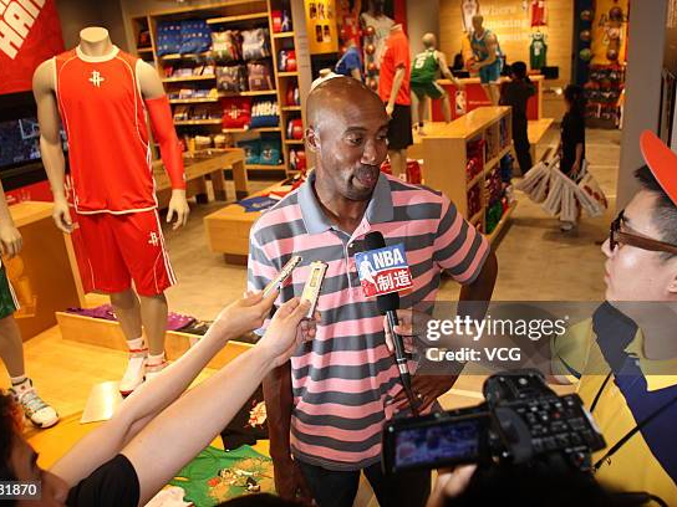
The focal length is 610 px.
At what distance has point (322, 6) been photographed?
799 centimetres

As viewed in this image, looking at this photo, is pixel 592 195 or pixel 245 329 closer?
pixel 245 329

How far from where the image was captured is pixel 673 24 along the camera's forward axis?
3.53 m

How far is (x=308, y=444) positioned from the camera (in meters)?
1.61

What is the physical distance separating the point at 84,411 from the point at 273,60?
6.19 meters

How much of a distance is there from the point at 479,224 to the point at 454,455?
4584 mm

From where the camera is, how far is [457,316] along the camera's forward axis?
1.70m

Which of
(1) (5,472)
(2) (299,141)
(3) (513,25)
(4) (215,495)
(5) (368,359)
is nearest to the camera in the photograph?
(1) (5,472)

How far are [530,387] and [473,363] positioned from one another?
1281 millimetres

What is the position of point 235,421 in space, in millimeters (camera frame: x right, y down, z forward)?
(-481, 790, 2844)

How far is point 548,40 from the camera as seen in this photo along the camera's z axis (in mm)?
11685

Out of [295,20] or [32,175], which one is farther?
[295,20]

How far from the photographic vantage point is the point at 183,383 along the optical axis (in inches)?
50.5

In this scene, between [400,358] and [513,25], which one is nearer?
[400,358]

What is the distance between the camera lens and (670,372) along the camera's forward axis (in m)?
1.02

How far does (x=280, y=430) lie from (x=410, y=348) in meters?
0.43

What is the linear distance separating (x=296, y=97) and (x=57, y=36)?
3356 mm

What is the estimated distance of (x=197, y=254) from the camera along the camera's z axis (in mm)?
6031

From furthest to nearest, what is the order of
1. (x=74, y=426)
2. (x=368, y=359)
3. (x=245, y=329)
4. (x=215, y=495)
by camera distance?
(x=74, y=426) > (x=215, y=495) > (x=368, y=359) > (x=245, y=329)

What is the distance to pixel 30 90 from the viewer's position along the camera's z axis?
17.3 ft

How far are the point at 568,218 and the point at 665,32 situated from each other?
2.19 metres

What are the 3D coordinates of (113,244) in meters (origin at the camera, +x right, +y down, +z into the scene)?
(-1.07, -0.04, 2.91)

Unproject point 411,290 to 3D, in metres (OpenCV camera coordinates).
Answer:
(0.18, 0.09, 1.47)
